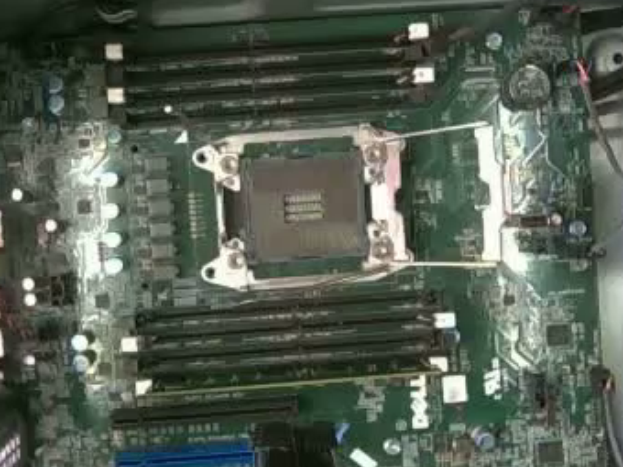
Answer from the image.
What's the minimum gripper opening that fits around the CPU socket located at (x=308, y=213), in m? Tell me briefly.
Around 0.086 m, I'd say.
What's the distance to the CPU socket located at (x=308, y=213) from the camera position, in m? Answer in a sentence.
Its depth is about 0.353 m.
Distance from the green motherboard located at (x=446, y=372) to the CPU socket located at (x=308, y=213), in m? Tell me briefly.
About 0.104 m.
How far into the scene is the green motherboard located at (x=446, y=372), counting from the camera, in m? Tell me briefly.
Roughly 0.357 m from the viewpoint.
